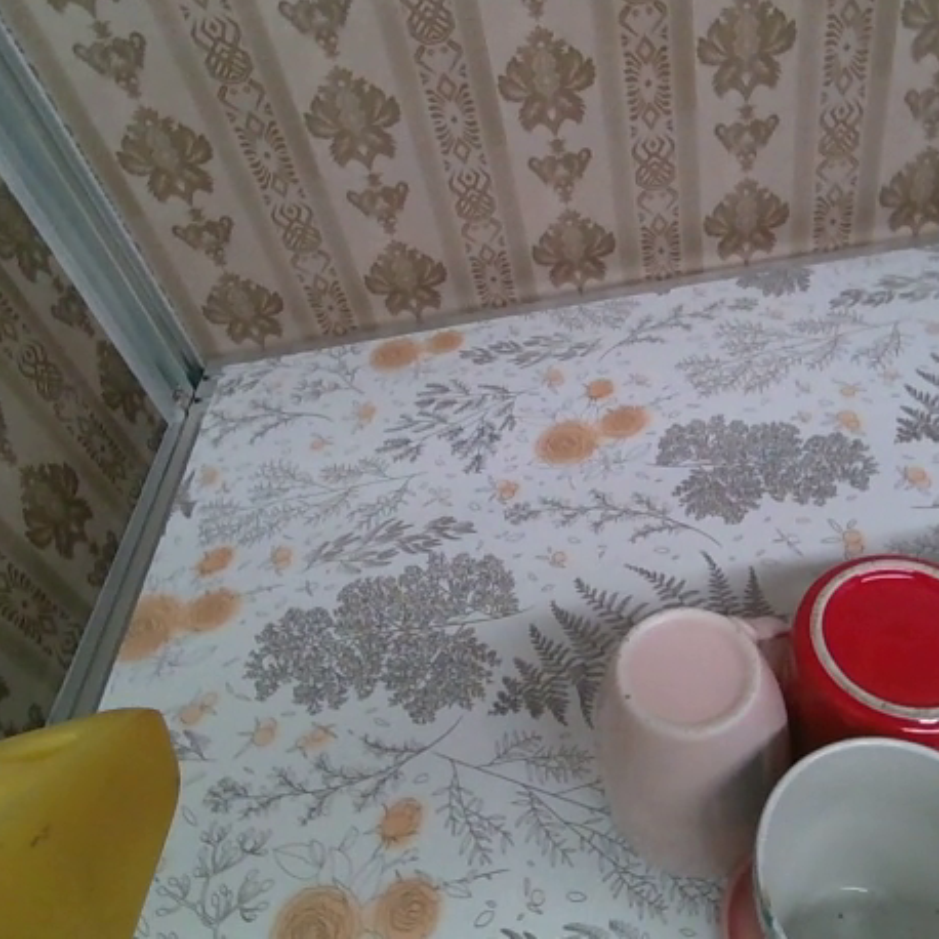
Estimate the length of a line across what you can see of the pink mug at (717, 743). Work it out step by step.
Actual size ≈ 7.0 cm
Edge pixels: (599, 743), (788, 743)
Size in the image = 788 − 599 = 189 px
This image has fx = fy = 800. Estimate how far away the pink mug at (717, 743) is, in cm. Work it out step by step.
Depth = focal length × actual size / size in the image = 800 × 7.0 / 189 = 29.6 cm
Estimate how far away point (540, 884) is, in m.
0.34
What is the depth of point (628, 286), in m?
0.67
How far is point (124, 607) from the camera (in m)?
0.49
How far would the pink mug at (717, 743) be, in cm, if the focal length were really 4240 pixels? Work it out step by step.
Depth = focal length × actual size / size in the image = 4240 × 7.0 / 189 = 157.0 cm
